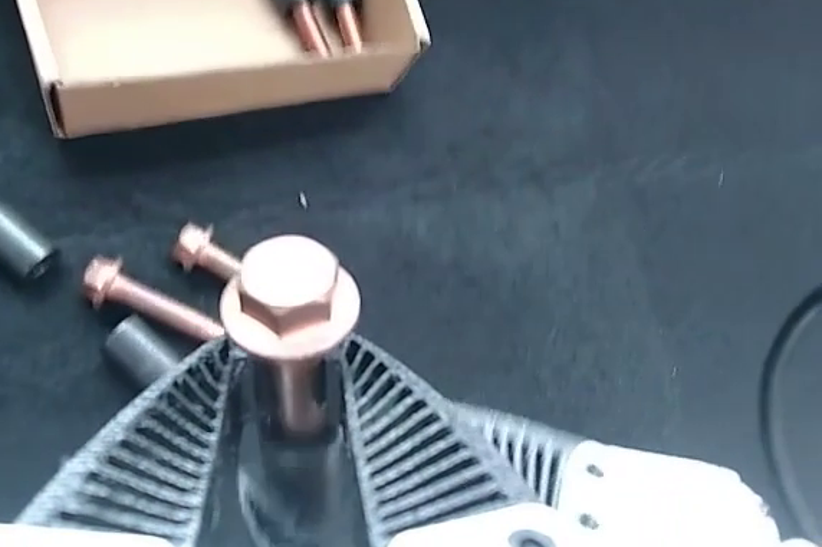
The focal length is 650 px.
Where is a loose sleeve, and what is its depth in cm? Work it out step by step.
Location: (138, 346)
Opposite edges: (124, 370), (156, 335)
Size in pixels = sqrt((156 - 124)^2 + (370 - 335)^2) = 47 px
Physical size ≈ 1.6 cm
Distance from the camera = focal length * physical size / size in pixels = 650 * 1.6 / 47 = 22.1 cm
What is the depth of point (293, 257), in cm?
10.3
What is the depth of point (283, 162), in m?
0.28
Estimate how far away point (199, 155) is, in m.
0.26
